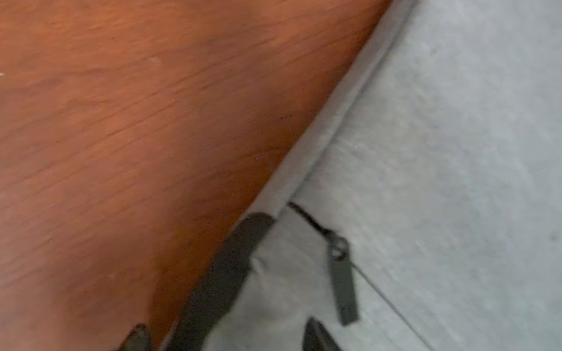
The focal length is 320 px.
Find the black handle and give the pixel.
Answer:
[214, 290]

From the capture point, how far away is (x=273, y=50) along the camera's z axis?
145 millimetres

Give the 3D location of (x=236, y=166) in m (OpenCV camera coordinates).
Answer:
(-0.020, -0.004, 0.137)

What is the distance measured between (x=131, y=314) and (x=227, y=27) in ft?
0.374

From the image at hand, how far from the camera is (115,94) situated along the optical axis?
11.1cm

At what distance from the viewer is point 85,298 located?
10.9 cm

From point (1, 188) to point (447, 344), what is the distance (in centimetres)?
18.2

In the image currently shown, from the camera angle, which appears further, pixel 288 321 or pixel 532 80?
pixel 532 80

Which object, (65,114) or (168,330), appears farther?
(168,330)

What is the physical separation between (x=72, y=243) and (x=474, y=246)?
169 millimetres

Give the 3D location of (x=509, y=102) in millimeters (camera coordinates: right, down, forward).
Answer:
(111, -35, 177)

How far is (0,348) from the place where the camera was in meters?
0.098

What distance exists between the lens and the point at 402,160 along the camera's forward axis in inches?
5.67

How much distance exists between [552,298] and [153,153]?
21.0cm

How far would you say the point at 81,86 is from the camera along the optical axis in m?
0.105

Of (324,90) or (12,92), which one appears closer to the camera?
(12,92)

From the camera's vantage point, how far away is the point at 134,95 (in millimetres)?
115

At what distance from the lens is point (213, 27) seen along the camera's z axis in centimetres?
13.0
